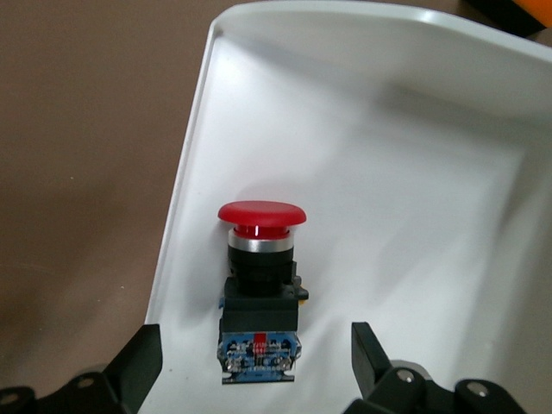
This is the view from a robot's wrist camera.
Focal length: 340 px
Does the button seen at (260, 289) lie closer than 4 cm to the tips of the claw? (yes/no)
yes
